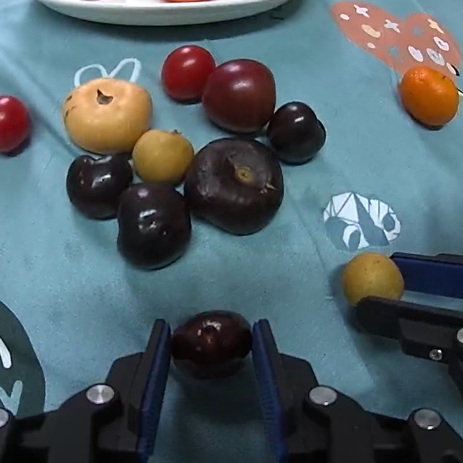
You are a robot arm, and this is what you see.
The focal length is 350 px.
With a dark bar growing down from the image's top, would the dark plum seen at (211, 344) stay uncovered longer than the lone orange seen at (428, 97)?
yes
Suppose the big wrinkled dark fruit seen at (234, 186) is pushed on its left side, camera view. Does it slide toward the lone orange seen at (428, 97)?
yes
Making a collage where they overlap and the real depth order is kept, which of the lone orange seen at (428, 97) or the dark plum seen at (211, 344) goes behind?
the lone orange
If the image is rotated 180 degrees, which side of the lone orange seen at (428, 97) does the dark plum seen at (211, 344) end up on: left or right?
right
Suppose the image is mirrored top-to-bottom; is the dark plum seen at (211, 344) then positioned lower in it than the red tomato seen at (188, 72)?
no
